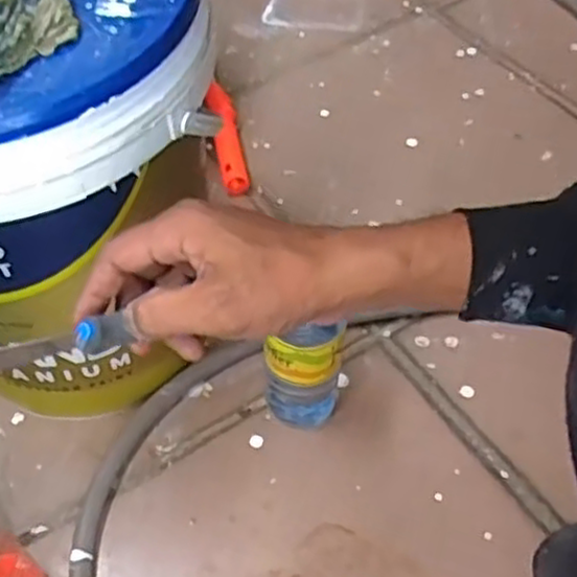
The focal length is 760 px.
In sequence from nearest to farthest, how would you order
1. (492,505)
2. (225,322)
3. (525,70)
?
(225,322) → (492,505) → (525,70)

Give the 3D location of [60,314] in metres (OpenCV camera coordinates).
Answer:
(-0.174, 0.020, 0.564)

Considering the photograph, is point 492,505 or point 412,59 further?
point 412,59

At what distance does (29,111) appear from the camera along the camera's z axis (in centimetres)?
42.7

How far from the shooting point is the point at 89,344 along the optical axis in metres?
0.389

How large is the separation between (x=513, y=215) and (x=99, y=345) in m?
0.222

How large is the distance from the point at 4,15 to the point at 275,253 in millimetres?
241

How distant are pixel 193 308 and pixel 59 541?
388 mm

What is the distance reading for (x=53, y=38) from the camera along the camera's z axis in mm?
467

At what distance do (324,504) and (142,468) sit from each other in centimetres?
16.7

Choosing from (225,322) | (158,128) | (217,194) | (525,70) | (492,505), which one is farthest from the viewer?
(525,70)

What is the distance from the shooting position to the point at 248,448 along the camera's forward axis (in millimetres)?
704

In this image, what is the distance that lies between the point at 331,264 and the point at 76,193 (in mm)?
188

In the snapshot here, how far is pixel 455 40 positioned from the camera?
3.430 ft

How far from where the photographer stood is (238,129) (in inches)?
36.77

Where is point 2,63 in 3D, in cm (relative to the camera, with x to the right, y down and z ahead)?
(-17.4, -13.8, 44.5)

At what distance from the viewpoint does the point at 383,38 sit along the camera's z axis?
3.462ft

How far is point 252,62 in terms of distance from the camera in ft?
3.395

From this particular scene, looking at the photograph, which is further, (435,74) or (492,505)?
(435,74)

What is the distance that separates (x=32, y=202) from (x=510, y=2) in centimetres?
83.8

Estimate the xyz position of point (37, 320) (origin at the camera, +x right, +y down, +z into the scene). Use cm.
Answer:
(-19.5, 2.5, 57.1)

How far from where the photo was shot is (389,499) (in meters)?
0.678

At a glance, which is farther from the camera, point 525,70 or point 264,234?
point 525,70
